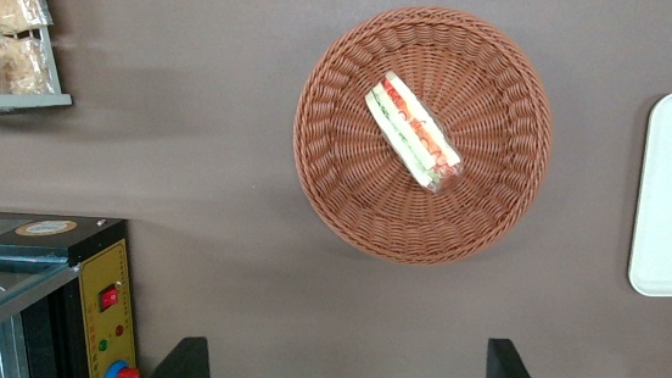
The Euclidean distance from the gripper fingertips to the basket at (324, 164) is 424 millimeters.
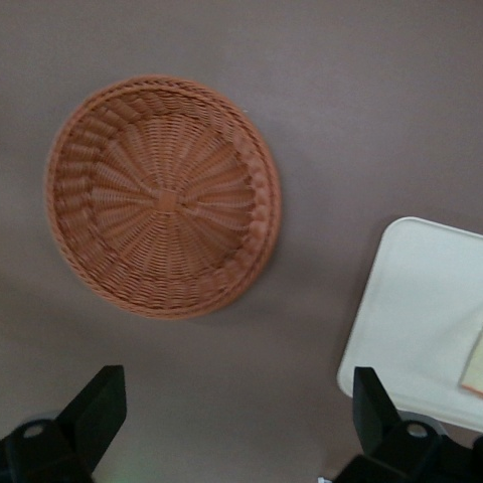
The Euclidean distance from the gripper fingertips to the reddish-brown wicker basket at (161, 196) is 387 millimeters.
